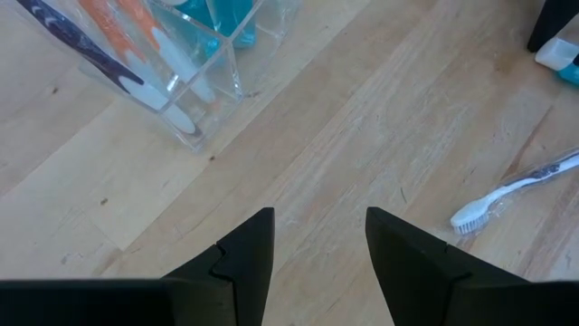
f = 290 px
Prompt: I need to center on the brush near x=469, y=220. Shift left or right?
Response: right

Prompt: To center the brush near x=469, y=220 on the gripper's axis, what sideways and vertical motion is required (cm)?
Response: right: 12.4 centimetres, then down: 5.9 centimetres

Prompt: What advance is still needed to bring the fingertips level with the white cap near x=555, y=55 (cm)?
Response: 18.1 centimetres

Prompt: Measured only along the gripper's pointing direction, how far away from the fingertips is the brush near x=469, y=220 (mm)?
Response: 98 millimetres

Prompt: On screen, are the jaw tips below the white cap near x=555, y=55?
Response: yes

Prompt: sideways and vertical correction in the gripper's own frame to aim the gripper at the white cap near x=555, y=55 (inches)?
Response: right: 8.8 inches, then up: 2.3 inches

